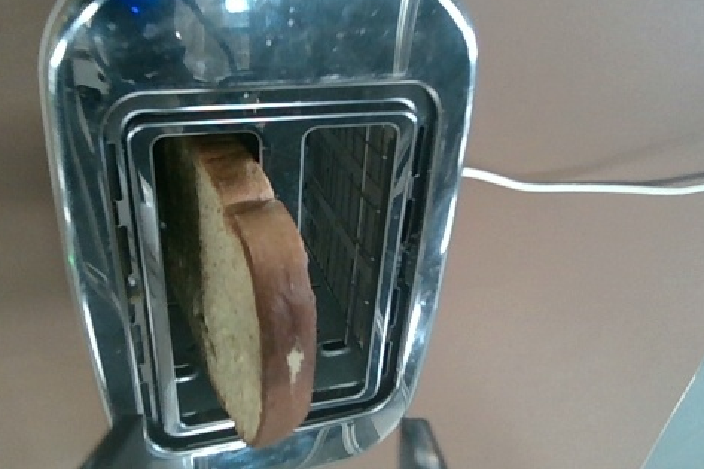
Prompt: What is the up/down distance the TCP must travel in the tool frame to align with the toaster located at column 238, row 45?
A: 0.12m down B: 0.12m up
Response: B

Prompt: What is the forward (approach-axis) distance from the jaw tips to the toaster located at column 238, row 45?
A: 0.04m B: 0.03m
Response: B

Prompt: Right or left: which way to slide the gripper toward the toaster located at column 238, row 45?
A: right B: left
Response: B

